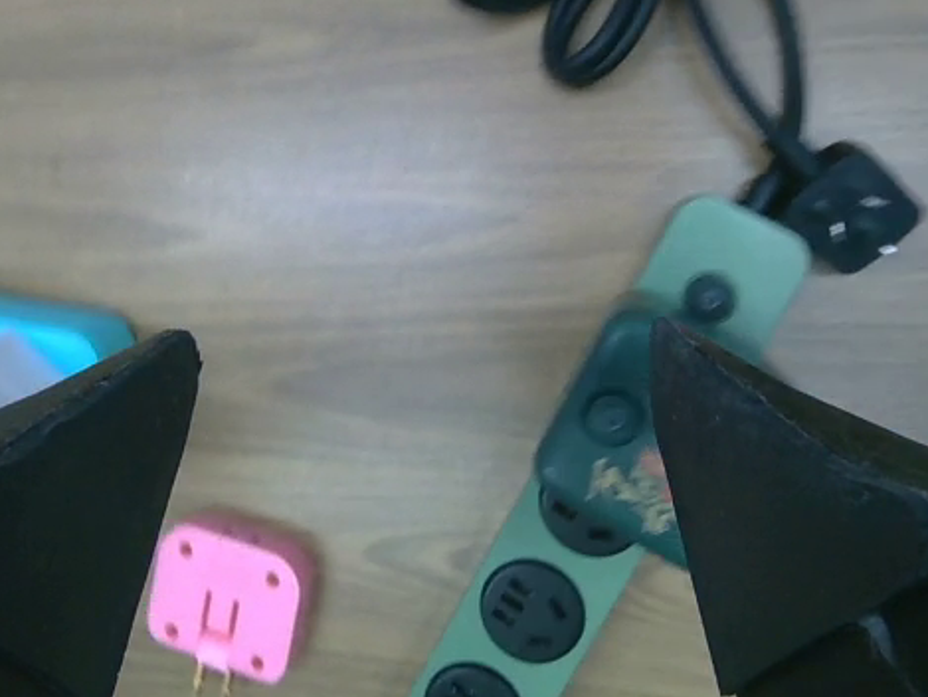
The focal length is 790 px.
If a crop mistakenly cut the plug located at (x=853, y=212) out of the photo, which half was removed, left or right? right
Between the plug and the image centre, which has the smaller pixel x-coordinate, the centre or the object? the centre
